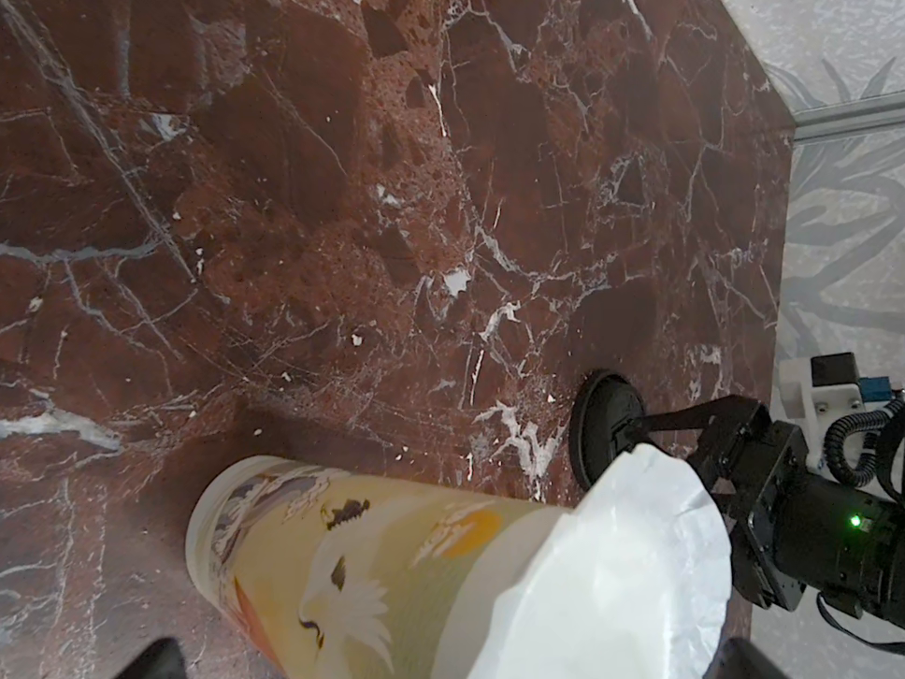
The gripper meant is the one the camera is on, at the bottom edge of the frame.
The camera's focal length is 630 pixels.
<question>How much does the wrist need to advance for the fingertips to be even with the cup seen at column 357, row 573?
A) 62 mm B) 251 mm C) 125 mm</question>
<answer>A)</answer>
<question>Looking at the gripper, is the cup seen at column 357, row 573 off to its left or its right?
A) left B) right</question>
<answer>A)</answer>
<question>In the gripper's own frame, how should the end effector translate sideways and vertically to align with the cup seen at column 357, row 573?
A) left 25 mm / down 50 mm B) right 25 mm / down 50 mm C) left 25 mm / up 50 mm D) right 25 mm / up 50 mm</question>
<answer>A)</answer>
